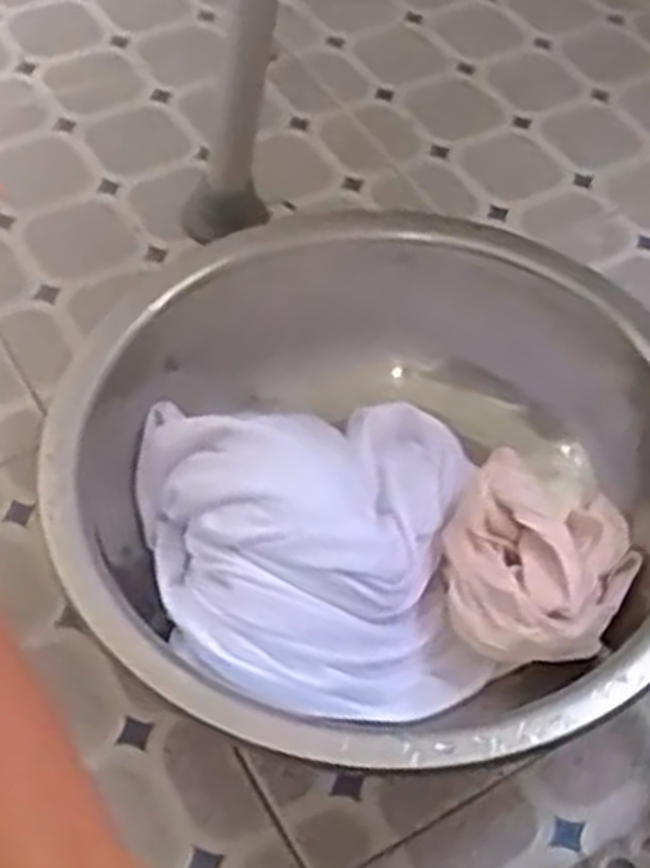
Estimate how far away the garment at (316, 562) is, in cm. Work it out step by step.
Edge pixels: (134, 477), (470, 477)
Actual size ≈ 16.7 cm
Size in the image = 470 - 134 = 336 px
Focal length ≈ 1190 px
Distance from the camera = focal length · actual size / size in the image = 1190 · 16.7 / 336 = 59.1 cm
